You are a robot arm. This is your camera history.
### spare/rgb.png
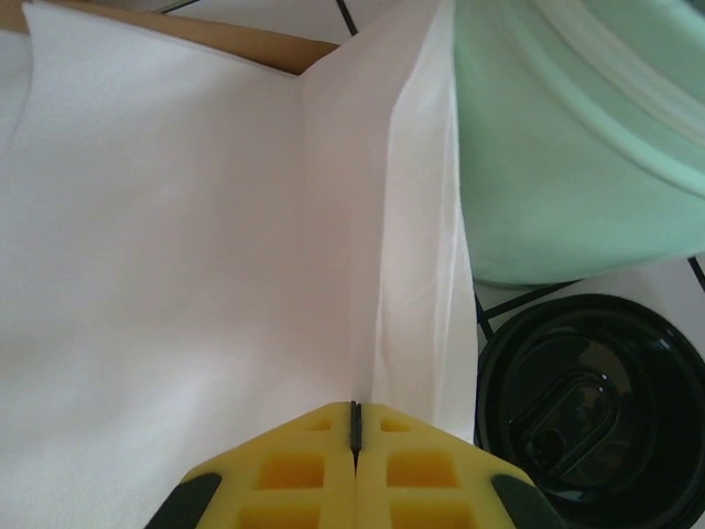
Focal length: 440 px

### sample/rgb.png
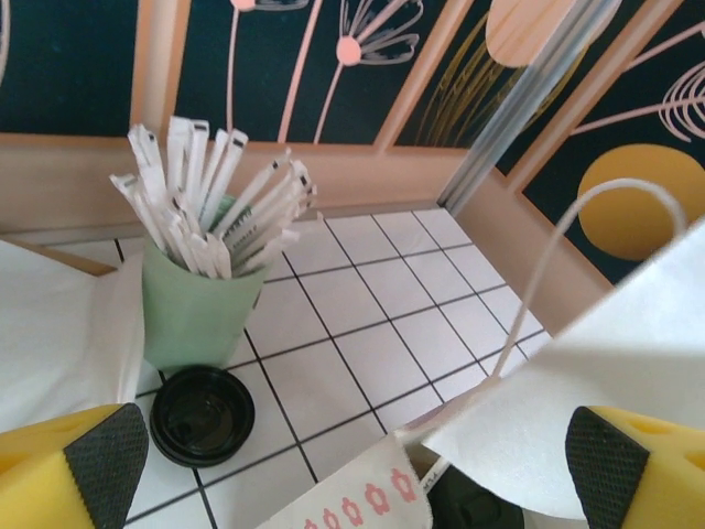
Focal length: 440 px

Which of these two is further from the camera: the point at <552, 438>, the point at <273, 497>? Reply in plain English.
When the point at <552, 438> and the point at <273, 497> are compared by camera distance, the farther is the point at <273, 497>.
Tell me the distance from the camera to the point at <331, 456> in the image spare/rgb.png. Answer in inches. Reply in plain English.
The range from the camera to the point at <331, 456> in the image spare/rgb.png is 2.8 inches.
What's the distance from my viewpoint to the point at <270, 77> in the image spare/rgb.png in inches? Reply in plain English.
Along the camera's viewing axis, the point at <270, 77> in the image spare/rgb.png is 6.6 inches out.
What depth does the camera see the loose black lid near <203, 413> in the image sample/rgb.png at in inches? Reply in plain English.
The depth at the loose black lid near <203, 413> in the image sample/rgb.png is 15.8 inches.
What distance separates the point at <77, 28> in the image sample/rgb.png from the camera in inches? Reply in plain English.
The depth of the point at <77, 28> in the image sample/rgb.png is 14.4 inches.
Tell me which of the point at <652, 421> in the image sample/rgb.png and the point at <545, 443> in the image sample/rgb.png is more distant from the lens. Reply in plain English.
Measured from the camera, the farther of the point at <652, 421> in the image sample/rgb.png and the point at <545, 443> in the image sample/rgb.png is the point at <545, 443> in the image sample/rgb.png.
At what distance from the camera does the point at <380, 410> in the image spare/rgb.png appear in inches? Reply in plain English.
The camera sees the point at <380, 410> in the image spare/rgb.png at a depth of 3.4 inches.
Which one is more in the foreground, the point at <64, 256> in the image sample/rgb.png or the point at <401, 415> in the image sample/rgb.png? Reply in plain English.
When the point at <64, 256> in the image sample/rgb.png and the point at <401, 415> in the image sample/rgb.png are compared by distance to the camera, the closer is the point at <64, 256> in the image sample/rgb.png.
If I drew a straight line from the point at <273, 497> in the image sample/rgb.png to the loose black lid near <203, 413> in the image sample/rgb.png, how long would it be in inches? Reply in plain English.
The vector from the point at <273, 497> in the image sample/rgb.png to the loose black lid near <203, 413> in the image sample/rgb.png has a length of 3.9 inches.
